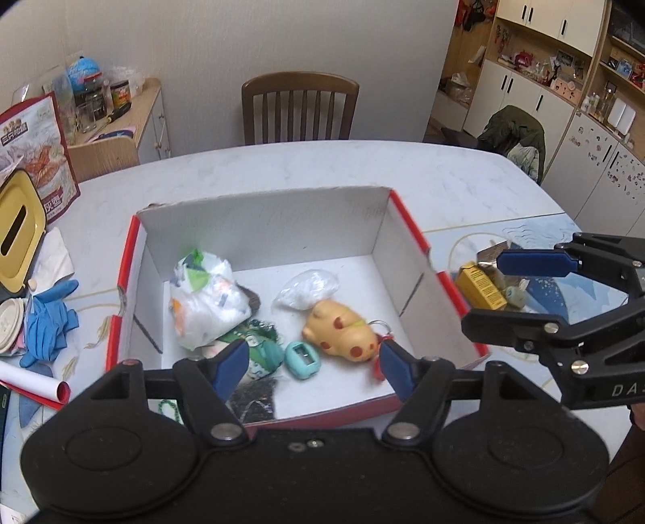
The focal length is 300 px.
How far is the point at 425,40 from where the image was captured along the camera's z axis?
3.190 ft

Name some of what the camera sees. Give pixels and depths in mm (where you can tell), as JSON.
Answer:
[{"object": "crumpled white plastic bag", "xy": [205, 298], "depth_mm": 241}, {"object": "tan spotted pig-shaped keyring toy", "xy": [341, 331]}, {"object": "small teal plastic sharpener", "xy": [302, 359], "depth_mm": 270}]

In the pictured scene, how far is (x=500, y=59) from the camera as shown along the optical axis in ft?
5.738

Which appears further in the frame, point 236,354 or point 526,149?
point 526,149

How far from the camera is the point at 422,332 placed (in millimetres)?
283

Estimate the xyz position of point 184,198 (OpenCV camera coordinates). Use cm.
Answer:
(-20.9, -12.1, 43.2)

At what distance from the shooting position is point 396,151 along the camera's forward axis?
598 millimetres

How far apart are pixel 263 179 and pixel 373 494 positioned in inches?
19.33

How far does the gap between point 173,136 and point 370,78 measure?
0.852 m

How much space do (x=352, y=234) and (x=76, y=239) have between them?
0.417m

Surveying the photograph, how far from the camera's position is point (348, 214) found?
325mm

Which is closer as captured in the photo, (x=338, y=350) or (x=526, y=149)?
(x=338, y=350)

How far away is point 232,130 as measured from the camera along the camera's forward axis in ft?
3.551

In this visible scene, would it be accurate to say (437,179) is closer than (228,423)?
No

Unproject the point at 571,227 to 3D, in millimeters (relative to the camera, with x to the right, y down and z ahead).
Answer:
(625, -115, 534)

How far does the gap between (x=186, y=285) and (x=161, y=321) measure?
0.090 metres

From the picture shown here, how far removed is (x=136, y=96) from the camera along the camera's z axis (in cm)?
71.7

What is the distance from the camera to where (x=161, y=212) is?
0.261 meters
